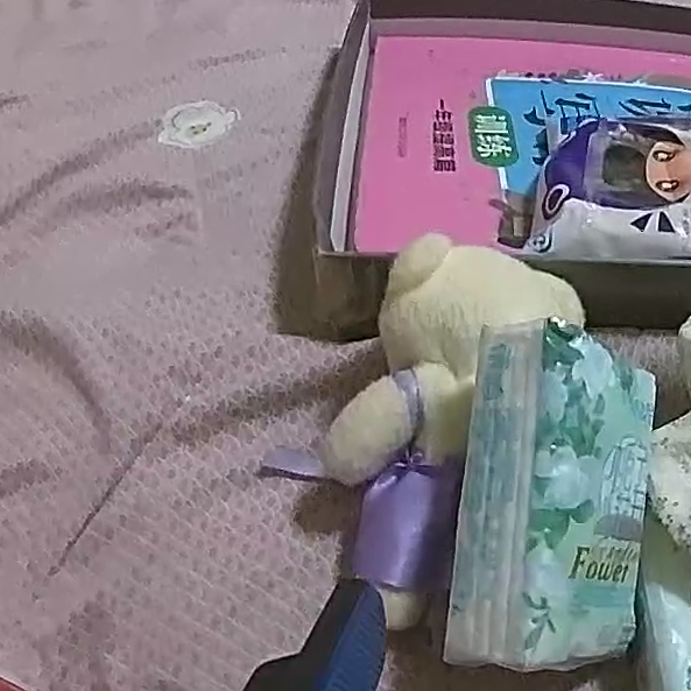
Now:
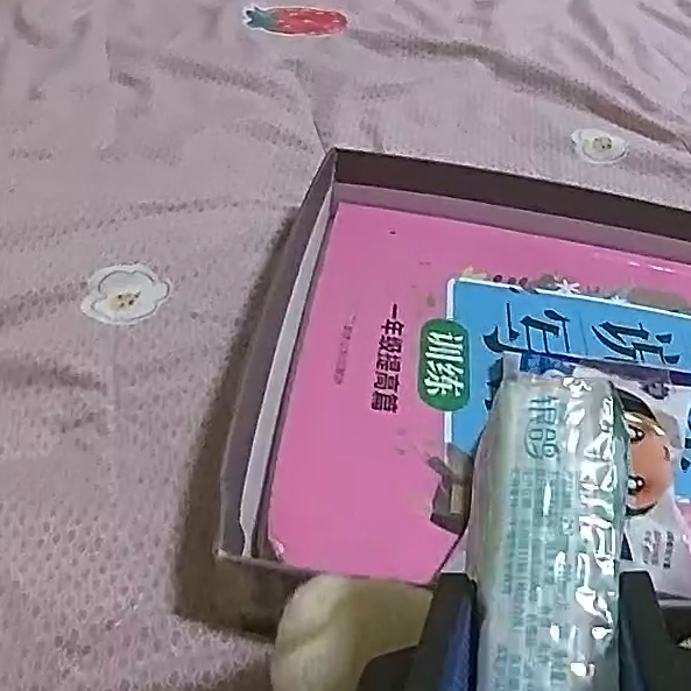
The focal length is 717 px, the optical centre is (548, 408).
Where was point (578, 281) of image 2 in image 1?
[601, 72]
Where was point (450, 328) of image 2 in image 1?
[493, 111]
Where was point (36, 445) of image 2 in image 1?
[134, 244]
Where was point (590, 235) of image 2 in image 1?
[606, 39]
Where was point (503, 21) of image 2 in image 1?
out of view
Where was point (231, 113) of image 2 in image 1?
out of view
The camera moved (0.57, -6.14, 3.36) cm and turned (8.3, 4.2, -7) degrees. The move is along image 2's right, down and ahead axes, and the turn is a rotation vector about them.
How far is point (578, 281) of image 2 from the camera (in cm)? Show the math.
Match in image 1: (601, 72)
Lens distortion: too large to triangulate
Depth ≈ 34.1 cm
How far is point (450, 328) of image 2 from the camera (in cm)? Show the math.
Match in image 1: (493, 111)
Lens distortion: too large to triangulate
Depth ≈ 29.2 cm
